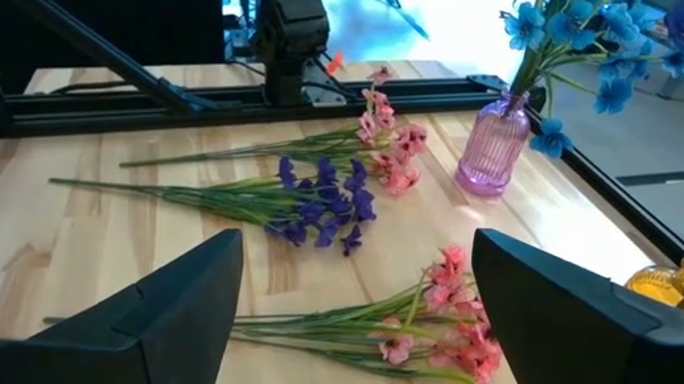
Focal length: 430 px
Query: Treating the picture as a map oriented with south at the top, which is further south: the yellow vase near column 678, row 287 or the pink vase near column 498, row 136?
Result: the pink vase
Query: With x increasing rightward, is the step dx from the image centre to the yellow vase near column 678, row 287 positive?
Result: yes
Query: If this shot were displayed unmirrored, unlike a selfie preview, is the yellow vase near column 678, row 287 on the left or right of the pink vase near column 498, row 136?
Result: right
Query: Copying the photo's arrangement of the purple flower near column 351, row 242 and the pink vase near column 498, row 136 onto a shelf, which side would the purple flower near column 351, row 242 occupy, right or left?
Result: left
